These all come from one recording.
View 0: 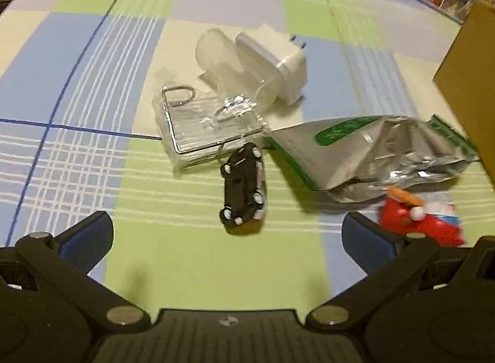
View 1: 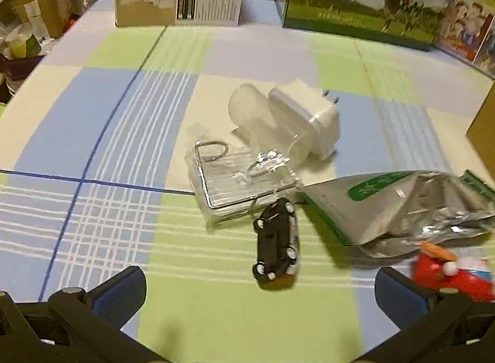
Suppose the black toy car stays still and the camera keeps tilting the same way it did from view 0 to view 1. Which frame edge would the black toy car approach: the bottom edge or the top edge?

The bottom edge

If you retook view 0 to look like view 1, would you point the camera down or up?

Up

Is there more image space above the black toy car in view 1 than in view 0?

Yes

